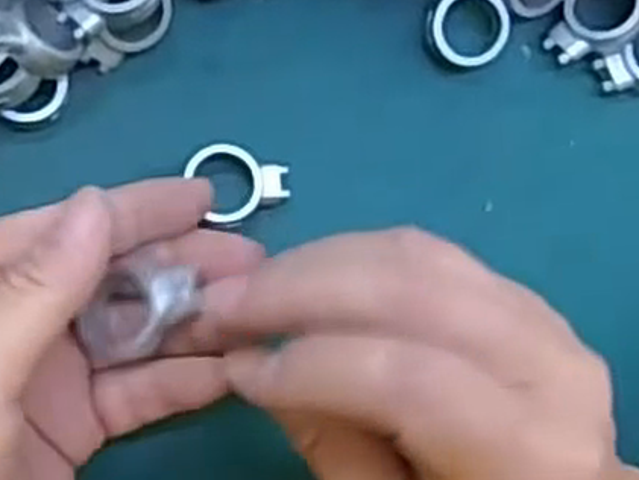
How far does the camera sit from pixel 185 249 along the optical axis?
0.295 m

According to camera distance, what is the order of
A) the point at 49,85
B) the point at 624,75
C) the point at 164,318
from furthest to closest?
1. the point at 624,75
2. the point at 49,85
3. the point at 164,318

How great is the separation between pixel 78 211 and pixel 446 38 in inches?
6.37

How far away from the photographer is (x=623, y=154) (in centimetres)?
39.2

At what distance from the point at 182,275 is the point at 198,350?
0.021 meters

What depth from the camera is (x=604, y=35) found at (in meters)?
0.381

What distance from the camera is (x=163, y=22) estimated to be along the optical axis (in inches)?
14.22

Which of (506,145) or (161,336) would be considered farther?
(506,145)

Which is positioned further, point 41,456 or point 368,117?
point 368,117

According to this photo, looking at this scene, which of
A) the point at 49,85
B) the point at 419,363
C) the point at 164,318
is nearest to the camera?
the point at 419,363

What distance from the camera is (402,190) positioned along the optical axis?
0.375 m

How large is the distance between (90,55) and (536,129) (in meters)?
0.150

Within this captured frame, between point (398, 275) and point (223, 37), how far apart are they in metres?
0.160

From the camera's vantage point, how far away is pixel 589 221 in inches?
15.29

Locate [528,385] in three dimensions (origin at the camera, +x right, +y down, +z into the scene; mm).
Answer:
(44, 30, 236)

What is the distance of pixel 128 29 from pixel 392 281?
156 mm

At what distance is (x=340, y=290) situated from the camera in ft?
0.790

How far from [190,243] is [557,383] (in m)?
0.105

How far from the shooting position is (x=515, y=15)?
0.381 meters

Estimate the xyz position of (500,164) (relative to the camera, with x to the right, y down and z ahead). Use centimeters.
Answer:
(6.0, -2.5, 38.0)

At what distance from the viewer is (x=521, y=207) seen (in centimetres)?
38.2

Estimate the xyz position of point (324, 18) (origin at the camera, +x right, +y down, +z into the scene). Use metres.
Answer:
(0.001, -0.074, 0.380)

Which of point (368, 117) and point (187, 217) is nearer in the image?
point (187, 217)
